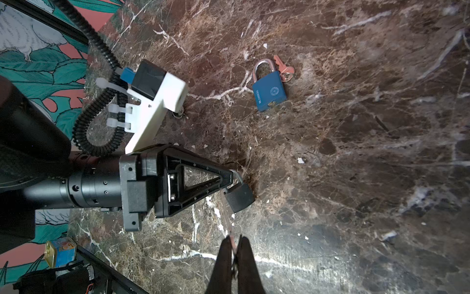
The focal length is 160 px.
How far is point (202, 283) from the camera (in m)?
0.248
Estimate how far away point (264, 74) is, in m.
0.226
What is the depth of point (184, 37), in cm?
33.0
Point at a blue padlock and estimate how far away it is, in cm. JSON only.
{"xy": [268, 88], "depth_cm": 20.6}
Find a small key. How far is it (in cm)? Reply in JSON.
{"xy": [286, 70], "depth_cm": 20.4}
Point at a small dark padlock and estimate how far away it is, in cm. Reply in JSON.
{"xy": [239, 195], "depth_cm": 20.1}
